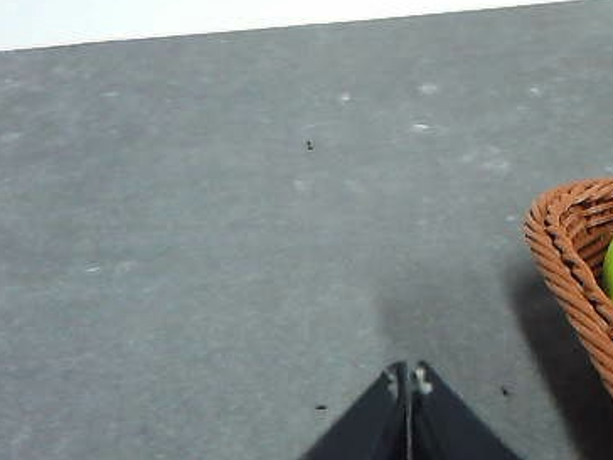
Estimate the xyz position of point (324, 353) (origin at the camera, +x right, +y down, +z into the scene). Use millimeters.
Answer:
(8, 53, 332)

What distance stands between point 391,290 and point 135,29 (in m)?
0.484

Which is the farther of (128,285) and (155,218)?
(155,218)

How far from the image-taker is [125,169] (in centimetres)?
51.1

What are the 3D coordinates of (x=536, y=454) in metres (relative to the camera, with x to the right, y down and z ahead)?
(0.083, 0.081, 0.268)

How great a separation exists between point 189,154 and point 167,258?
0.416 feet

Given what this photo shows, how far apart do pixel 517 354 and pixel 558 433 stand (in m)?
0.047

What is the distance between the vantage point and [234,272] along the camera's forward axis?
395 mm

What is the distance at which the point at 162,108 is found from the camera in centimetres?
59.6

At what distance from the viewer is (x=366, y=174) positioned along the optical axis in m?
0.471

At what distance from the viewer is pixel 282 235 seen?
1.380 ft

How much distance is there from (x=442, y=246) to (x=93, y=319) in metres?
0.172

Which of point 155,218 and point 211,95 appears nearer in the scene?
point 155,218

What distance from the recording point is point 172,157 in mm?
519

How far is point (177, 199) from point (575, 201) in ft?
0.830

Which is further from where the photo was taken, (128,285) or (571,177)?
(571,177)

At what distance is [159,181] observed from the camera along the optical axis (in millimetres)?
491

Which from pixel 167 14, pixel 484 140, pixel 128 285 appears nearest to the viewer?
pixel 128 285

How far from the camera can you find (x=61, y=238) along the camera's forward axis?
0.443m

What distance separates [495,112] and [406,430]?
1.482ft

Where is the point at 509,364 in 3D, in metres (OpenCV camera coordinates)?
(0.084, 0.056, 0.309)

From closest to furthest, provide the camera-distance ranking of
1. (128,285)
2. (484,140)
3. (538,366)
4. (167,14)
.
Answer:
1. (538,366)
2. (128,285)
3. (484,140)
4. (167,14)

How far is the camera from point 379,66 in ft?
2.077
